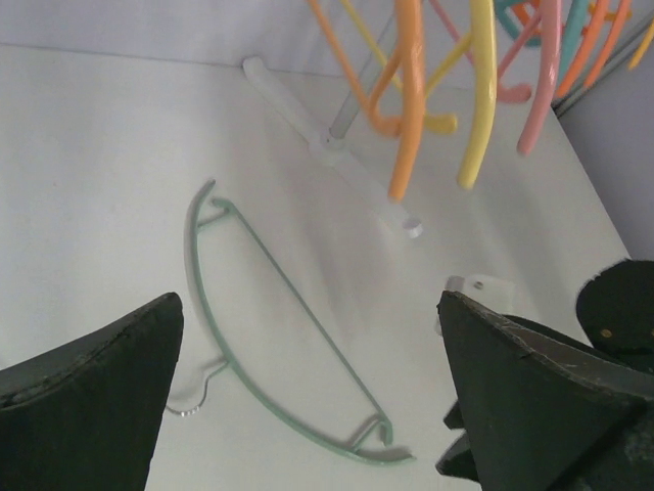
How far is pixel (241,217) from me, looking through this camera (centimetres)? Roughly is fine. Leave out the unit.
57
how far away is pixel (588,311) from pixel (332,104)
Use centimetres. Roughly is fine. Leave out the unit.
56
Distance of pixel (61,86) from the lens (centimetres)? Roughly is fine. Leave out the unit.
57
What's the range from the camera to pixel (507,353) (centimetres)? Roughly is fine. Leave out the unit.
10
how far apart pixel (61,86) and pixel (241,217)
Use centimetres. Roughly is fine. Leave out the unit.
29
